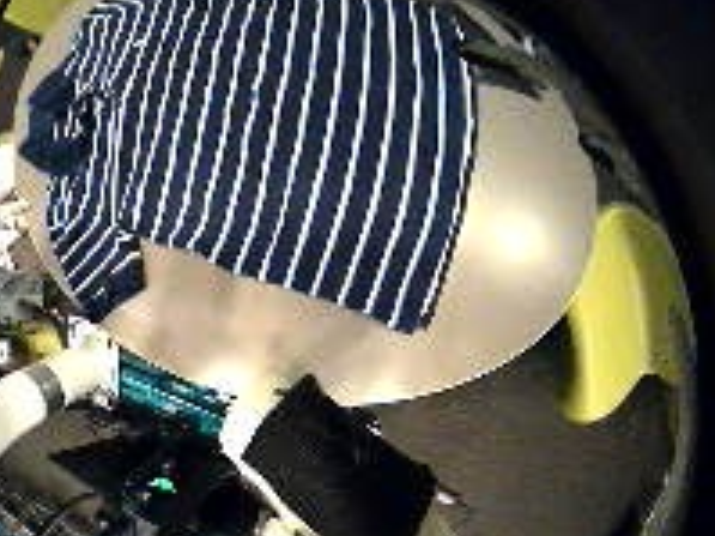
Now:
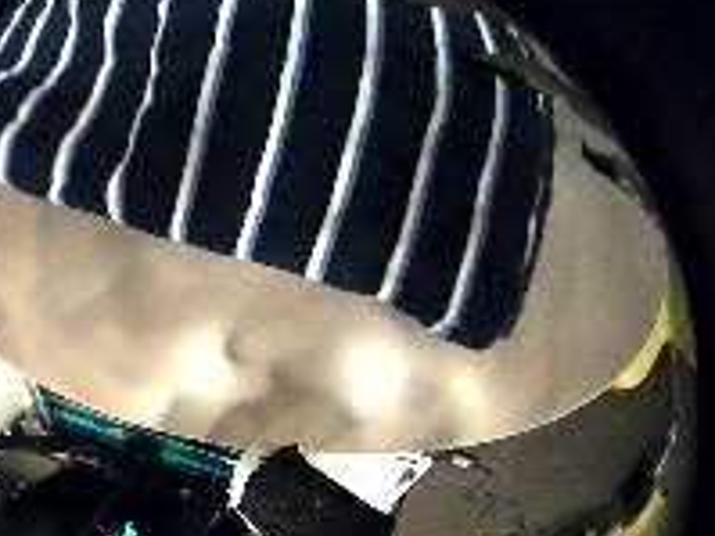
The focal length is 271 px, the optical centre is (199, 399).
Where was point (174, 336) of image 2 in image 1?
[238, 335]
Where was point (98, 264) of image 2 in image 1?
[207, 296]
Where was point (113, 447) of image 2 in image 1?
[162, 417]
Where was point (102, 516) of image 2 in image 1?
[153, 461]
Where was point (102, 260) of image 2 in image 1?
[209, 295]
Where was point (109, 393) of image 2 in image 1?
[190, 365]
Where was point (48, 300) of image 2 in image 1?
[169, 308]
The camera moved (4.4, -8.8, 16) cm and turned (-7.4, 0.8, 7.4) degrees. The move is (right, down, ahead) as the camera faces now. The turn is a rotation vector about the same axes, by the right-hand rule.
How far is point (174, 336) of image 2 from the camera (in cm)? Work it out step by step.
In image 1: (238, 335)
Lens distortion: small
Corrected for the turn = (238, 335) rotated by (7.4, -0.8, -7.4) degrees = (224, 292)
Parallax in x = 224 − 174 = 50 px
Pixels from centre = 224 − 199 = 25 px
Depth = (focal length × move right − pixels from centre × move ahead) / parallax = (271 × 4.4 − 25 × 16) / 50 = (1192.4 − 400) / 50 = 792.4 / 50 = 15.8 cm
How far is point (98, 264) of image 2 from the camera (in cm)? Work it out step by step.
In image 1: (207, 296)
Lens distortion: too large to triangulate
Depth by eye ≈ 14.1 cm
